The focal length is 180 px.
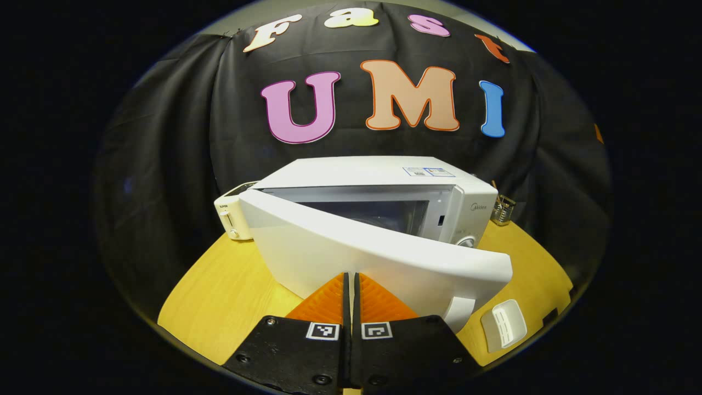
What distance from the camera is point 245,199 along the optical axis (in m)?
0.21

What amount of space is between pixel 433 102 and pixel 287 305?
0.79m

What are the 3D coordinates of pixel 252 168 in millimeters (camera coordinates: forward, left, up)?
(652, 420, 161)

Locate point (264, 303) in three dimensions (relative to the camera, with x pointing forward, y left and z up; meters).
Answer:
(0.286, 0.189, -0.252)

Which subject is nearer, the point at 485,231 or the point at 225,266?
the point at 225,266

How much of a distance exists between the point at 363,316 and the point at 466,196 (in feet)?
0.74

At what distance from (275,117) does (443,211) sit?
65.9 cm

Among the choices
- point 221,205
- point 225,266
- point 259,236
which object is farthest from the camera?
point 221,205

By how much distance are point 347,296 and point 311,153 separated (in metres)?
0.60

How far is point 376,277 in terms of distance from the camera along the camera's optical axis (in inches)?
5.36

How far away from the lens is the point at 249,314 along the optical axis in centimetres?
24.6

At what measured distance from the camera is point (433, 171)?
298mm

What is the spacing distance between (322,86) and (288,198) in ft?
1.66

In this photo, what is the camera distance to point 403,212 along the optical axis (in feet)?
1.34

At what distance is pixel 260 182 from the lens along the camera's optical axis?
0.895 feet

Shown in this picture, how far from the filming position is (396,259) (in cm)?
11.7

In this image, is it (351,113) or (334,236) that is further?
(351,113)

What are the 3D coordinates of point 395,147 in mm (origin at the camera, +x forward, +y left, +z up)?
(573, -157, 215)

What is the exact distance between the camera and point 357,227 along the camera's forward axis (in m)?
0.15

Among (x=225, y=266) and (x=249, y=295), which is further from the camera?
(x=225, y=266)

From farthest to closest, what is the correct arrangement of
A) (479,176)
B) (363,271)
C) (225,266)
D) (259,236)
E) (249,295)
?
(479,176), (225,266), (249,295), (259,236), (363,271)

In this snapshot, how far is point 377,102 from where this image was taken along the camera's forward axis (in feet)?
1.63

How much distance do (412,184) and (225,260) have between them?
1.791ft
